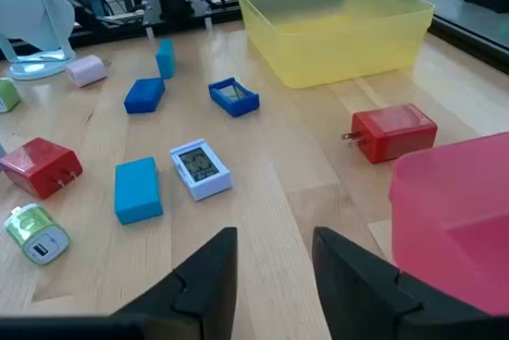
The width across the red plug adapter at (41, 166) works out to 0.054 m.
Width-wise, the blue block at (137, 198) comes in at 0.035 m.
